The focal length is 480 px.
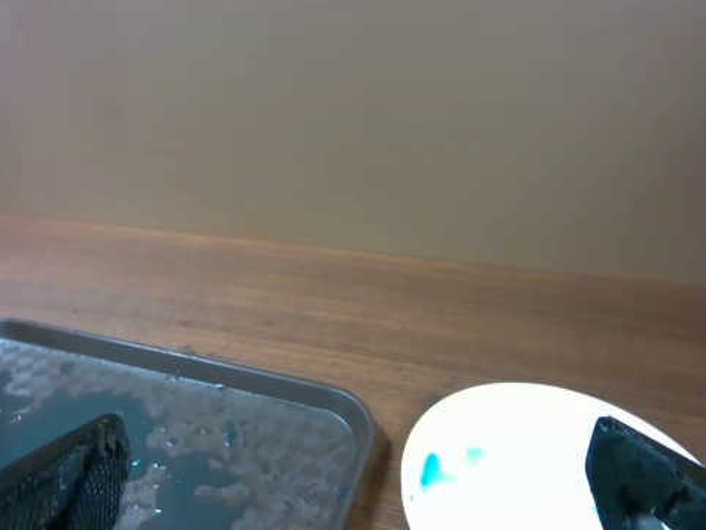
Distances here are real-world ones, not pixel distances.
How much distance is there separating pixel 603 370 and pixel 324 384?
24.7 centimetres

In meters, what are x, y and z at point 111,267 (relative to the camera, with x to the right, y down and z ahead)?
(-0.298, 0.003, 0.590)

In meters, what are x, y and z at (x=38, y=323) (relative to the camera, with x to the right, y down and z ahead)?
(-0.292, 0.054, 0.445)

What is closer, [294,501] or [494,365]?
[294,501]

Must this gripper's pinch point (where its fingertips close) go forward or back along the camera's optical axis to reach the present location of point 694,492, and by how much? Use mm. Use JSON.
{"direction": "back", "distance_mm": 29}

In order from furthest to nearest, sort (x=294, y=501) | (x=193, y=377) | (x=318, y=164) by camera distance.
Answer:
(x=318, y=164), (x=193, y=377), (x=294, y=501)

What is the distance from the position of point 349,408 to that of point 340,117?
362mm

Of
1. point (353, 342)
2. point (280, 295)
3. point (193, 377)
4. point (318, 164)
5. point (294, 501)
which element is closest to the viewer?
point (294, 501)

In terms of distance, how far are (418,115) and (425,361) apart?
0.957ft

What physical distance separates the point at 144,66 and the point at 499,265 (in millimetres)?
519

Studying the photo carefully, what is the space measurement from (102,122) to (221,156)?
7.02 inches

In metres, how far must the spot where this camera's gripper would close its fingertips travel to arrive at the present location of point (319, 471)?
0.240

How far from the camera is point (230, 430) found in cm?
34.4

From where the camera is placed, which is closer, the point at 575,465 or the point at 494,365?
the point at 575,465

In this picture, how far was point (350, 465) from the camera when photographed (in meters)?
0.317

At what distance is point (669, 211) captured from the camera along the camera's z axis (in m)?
0.540

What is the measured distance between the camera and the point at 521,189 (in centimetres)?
56.5

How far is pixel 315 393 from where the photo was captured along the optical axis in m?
0.368

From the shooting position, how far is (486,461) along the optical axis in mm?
318

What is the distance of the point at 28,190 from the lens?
734mm

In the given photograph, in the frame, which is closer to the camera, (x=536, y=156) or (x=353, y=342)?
(x=353, y=342)

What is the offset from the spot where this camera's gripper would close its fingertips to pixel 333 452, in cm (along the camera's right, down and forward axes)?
(-1.4, 9.4, 23.1)

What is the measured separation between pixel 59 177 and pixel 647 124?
782 millimetres

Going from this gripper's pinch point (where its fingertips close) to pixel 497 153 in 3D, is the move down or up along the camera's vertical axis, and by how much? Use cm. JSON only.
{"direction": "up", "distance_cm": 16.4}

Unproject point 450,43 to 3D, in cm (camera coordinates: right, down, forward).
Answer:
(10.7, -24.2, 51.7)

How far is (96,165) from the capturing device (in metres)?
0.685

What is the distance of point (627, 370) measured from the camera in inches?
16.38
